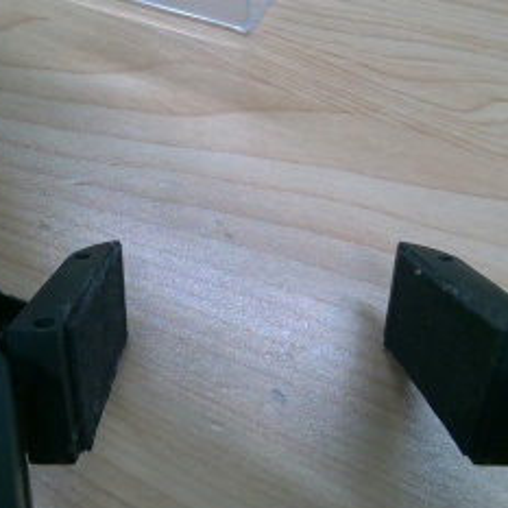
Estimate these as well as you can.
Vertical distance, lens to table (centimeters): 10.7
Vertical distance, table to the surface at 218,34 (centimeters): 0.0
